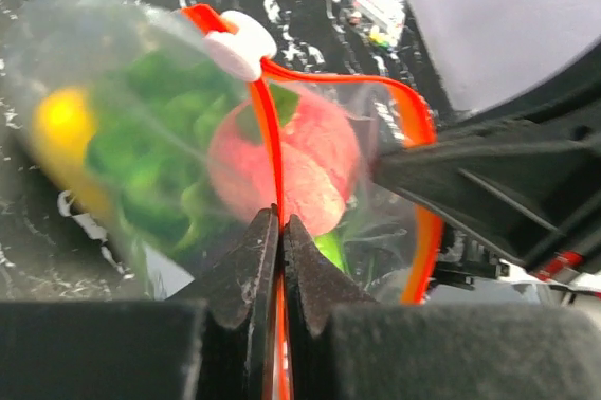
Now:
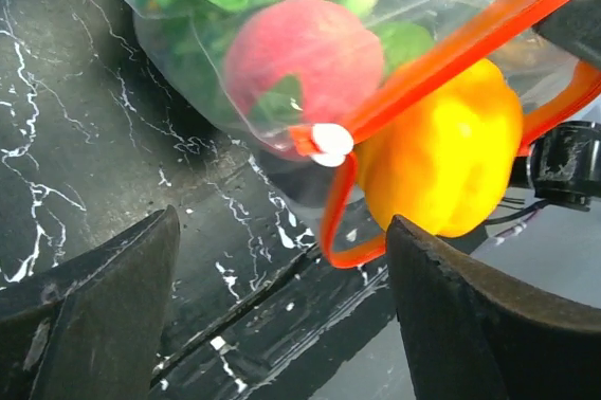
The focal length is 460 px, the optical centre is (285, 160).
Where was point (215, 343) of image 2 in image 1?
out of view
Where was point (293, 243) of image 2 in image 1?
hidden
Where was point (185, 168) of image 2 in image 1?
hidden
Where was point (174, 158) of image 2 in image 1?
hidden
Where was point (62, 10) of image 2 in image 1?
out of view
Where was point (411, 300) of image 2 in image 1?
on the gripper
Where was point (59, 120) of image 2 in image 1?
out of view
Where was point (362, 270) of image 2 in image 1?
hidden
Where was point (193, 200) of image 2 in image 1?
hidden
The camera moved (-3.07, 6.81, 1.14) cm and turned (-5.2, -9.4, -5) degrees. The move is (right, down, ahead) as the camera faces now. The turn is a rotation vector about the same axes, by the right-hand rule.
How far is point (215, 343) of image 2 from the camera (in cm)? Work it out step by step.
In image 1: out of view, so can't triangulate
Estimated depth: about 39.9 cm
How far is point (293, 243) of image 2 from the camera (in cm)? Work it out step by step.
In image 1: hidden, so can't triangulate
Estimated depth: about 43.1 cm
